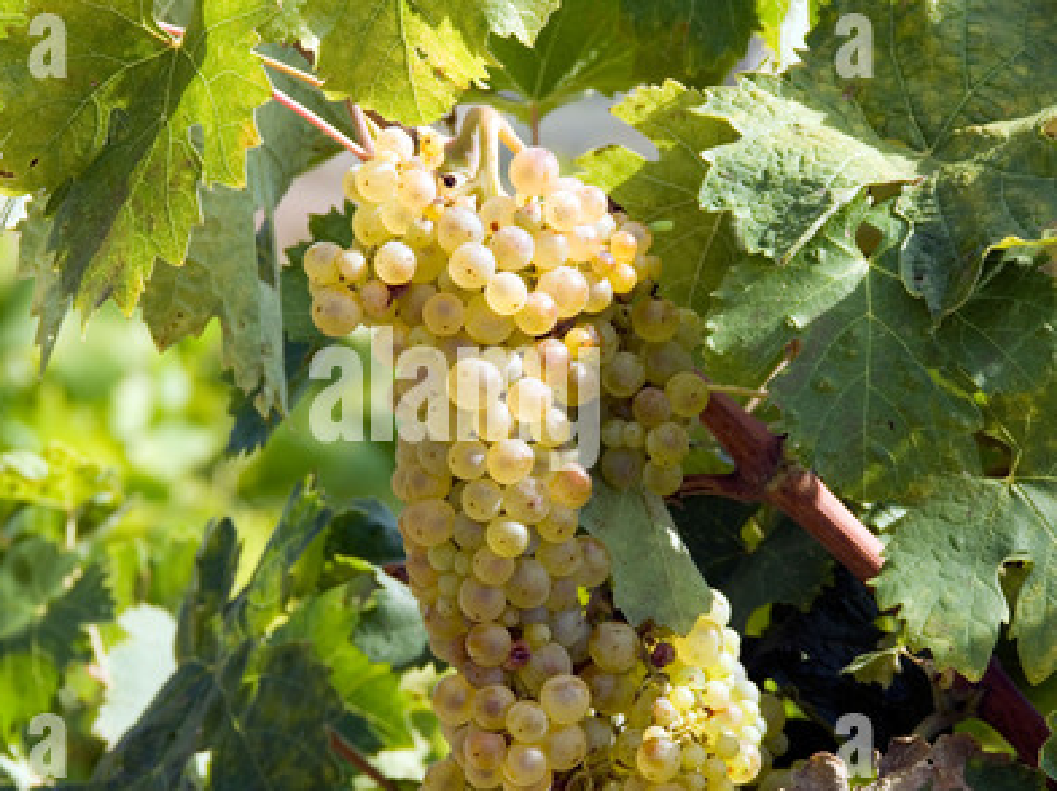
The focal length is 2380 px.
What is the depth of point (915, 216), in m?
0.693
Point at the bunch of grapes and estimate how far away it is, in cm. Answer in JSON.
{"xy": [525, 480], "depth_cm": 68.6}
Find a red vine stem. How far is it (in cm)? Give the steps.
Location: (318, 125)
Opposite edges: (272, 90), (369, 157)
Size in pixels = sqrt((369 - 272)**2 + (157 - 90)**2) = 118 px
Real size ~ 3.6 cm
Distance = focal length * real size / size in pixels = 2380 * 3.6 / 118 = 72.6 cm
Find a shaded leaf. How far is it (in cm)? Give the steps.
Location: (646, 558)
Opposite edges: (601, 482), (687, 630)
Size in pixels = sqrt((687 - 601)**2 + (630 - 482)**2) = 171 px
Real size ~ 5.1 cm
Distance = focal length * real size / size in pixels = 2380 * 5.1 / 171 = 71.0 cm
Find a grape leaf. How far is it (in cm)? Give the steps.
Location: (246, 254)
Opposite edges: (235, 383), (297, 55)
Size in pixels = sqrt((297 - 235)**2 + (383 - 55)**2) = 334 px
Real size ~ 10.9 cm
Distance = focal length * real size / size in pixels = 2380 * 10.9 / 334 = 77.7 cm
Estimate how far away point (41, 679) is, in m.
1.003
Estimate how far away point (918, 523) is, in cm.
68.8
